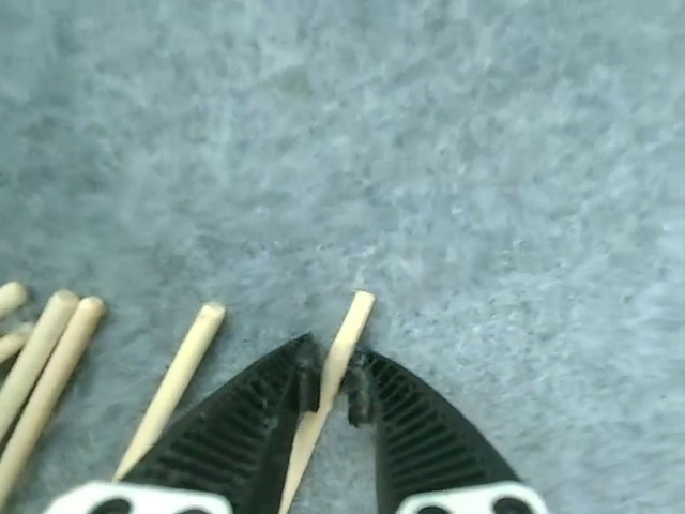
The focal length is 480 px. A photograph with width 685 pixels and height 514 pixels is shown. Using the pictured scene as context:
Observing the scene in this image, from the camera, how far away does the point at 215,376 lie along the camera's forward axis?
12.0 centimetres

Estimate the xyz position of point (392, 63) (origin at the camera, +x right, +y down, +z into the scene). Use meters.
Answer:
(0.007, -0.036, 0.089)

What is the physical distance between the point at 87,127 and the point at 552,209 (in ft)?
0.312

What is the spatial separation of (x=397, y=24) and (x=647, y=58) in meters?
0.045

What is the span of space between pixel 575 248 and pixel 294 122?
6.4 cm

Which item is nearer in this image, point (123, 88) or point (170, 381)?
point (123, 88)

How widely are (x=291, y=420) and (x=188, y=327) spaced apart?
3.3 cm

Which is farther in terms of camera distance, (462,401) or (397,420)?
(462,401)

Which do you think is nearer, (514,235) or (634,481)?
(514,235)

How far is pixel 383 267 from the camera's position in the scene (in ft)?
0.347

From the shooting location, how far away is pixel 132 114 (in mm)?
95

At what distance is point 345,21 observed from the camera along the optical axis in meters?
0.087

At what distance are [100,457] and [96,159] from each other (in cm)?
8.3

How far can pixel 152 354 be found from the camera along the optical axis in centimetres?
11.7

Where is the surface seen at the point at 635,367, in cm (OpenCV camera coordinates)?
(6.6, 2.6, 11.4)

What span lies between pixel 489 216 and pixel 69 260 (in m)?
0.092

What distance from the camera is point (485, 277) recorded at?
10.6 cm

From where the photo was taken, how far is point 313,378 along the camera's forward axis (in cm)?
10.9

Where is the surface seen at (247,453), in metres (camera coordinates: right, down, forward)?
(-0.019, 0.034, 0.085)

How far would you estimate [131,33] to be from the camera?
0.089 m

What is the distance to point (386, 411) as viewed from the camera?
9.8 cm
